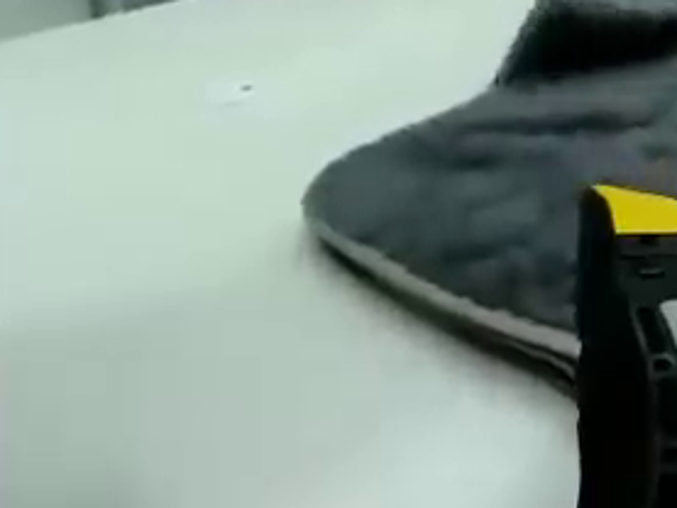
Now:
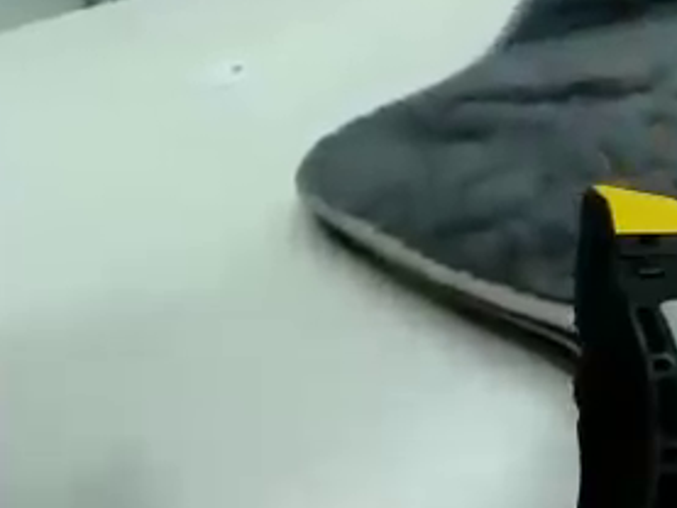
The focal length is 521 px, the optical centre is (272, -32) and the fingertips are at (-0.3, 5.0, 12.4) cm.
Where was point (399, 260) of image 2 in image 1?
[404, 285]
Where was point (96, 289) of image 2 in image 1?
[100, 298]
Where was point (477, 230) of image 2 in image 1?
[480, 257]
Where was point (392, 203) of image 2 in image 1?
[397, 230]
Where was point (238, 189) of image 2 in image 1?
[243, 203]
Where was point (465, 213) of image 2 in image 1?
[469, 240]
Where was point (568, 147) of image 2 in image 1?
[570, 178]
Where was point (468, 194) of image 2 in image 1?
[472, 221]
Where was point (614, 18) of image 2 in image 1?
[620, 44]
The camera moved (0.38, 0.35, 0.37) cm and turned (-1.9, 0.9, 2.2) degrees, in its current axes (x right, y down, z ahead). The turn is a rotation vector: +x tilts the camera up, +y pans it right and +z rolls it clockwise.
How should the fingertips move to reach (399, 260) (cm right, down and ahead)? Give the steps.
In image 1: (404, 285)
Lens distortion: too large to triangulate
Estimated depth: about 16.1 cm
Right of the camera: about 4.5 cm
Down from the camera: about 10.4 cm
From the fingertips = (right, down, depth) - fingertips = (4.5, 10.4, 16.1) - (-0.3, 5.0, 12.4) = (4.8, 5.4, 3.7) cm
Between the fingers? no
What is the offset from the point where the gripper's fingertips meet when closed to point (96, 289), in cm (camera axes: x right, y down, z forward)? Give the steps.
In image 1: (100, 298)
Lens distortion: too large to triangulate
Estimated depth: about 18.8 cm
Right of the camera: about -7.8 cm
Down from the camera: about 14.2 cm
From the fingertips = (right, down, depth) - fingertips = (-7.8, 14.2, 18.8) - (-0.3, 5.0, 12.4) = (-7.5, 9.2, 6.4) cm
Between the fingers? no
